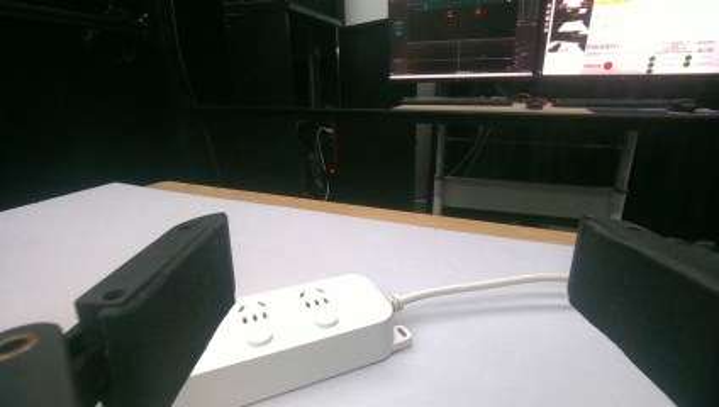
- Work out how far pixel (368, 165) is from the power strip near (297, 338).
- 2.1 metres
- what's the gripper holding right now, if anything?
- nothing, the jaws are open
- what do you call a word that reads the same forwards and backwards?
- it's called a palindrome, like "level".
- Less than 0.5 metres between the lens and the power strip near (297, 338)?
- Yes
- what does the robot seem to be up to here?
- it looks like it's reaching toward a white power strip on the table, maybe to grab it or plug something in.
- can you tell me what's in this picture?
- two dark gripper jaws are open over a white table with a white power strip on it, and there's a desk with two lit monitors in the dark background.
